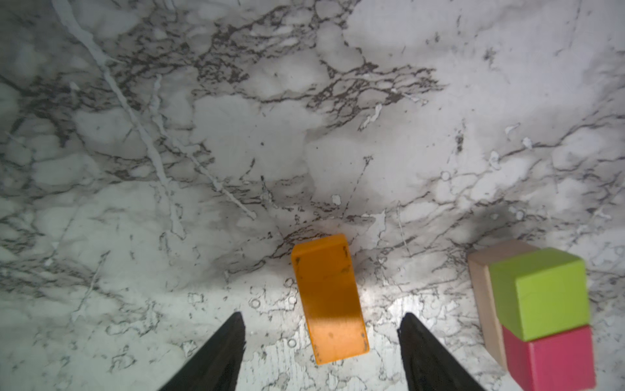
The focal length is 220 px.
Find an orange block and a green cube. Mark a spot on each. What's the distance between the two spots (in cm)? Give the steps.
Orange block: at (320, 258), depth ≈ 10.6 cm
Green cube: at (539, 280), depth ≈ 9.3 cm
Difference across the image ≈ 9.3 cm
Depth difference = 10.6 - 9.3 = 1.3 cm
Total distance = √(difference across the image² + depth difference²) = √(9.3² + 1.3²) = 9.4 cm
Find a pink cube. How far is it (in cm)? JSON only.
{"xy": [550, 363], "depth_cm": 9.7}
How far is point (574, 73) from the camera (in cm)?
11.2
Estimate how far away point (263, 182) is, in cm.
11.4
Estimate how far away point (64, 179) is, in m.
0.111
